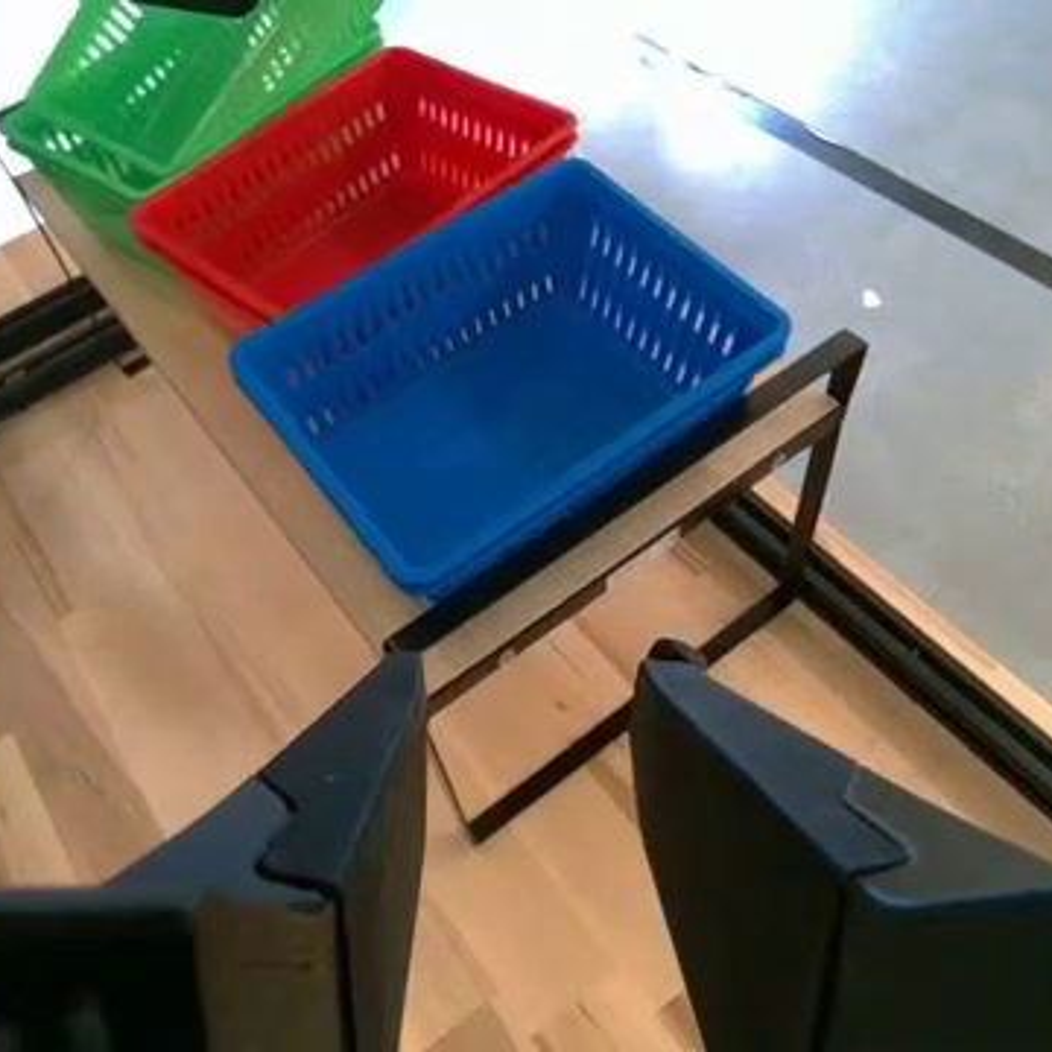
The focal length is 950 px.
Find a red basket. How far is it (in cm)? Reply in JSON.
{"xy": [410, 141], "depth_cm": 50.4}
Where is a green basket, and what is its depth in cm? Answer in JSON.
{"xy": [165, 83], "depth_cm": 55.0}
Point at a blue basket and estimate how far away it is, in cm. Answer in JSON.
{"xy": [495, 369], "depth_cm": 39.2}
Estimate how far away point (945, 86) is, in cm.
209.1
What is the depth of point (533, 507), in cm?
26.8
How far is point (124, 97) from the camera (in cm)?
54.2
